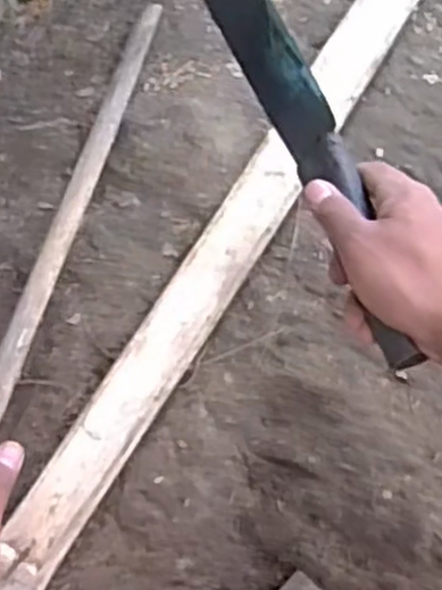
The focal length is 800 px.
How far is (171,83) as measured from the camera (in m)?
0.669

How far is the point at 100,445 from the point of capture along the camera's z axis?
544mm

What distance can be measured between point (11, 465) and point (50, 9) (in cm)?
44.5

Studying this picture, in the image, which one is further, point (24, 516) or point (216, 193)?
point (216, 193)

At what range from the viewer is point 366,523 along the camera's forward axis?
0.521 metres

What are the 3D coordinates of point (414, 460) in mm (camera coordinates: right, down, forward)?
(130, 111, 534)

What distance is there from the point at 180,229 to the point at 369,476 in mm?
231

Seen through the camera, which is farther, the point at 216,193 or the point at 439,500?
the point at 216,193

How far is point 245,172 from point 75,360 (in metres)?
0.194

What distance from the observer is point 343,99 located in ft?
2.070

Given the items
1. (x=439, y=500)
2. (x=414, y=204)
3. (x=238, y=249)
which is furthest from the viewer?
(x=238, y=249)

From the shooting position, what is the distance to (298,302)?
1.919ft

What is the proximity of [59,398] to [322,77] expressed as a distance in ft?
1.064

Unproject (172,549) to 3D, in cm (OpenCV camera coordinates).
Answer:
(-3.2, 16.8, 52.6)

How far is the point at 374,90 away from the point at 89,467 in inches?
14.60

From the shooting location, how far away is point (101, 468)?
1.773 ft

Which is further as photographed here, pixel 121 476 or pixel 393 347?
pixel 121 476

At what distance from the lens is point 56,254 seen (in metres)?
0.549

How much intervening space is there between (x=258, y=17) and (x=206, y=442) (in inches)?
11.60

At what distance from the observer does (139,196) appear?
0.627 meters

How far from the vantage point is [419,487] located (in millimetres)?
526

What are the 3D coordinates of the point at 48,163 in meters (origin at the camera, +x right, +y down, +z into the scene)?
(-0.143, -0.109, 0.660)

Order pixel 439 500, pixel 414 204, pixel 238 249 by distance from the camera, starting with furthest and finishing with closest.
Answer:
1. pixel 238 249
2. pixel 439 500
3. pixel 414 204
